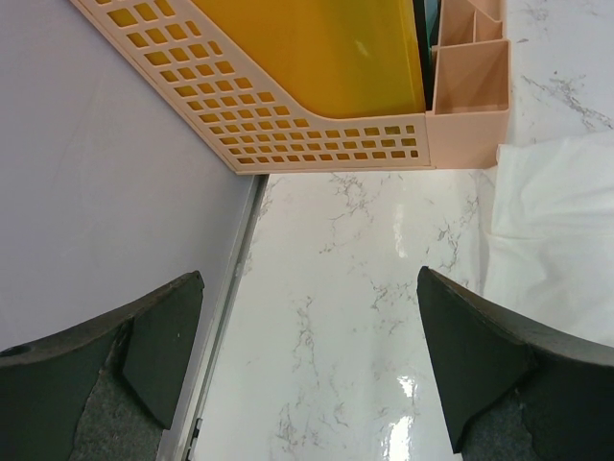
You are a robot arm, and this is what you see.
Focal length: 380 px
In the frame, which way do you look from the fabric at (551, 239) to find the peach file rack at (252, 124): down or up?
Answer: up
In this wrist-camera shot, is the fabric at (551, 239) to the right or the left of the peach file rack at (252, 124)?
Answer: right
